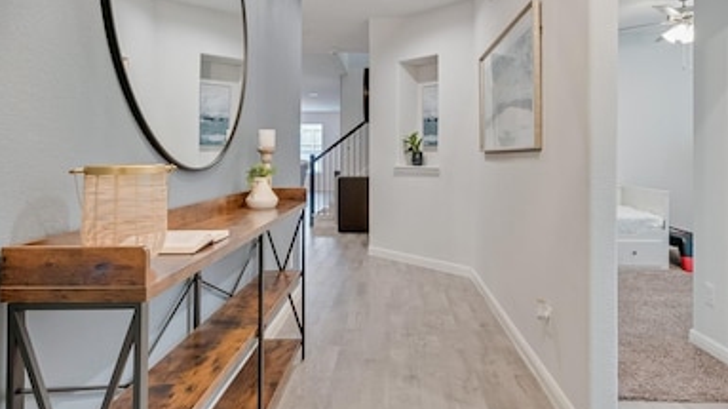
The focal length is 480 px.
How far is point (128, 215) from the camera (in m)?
0.946
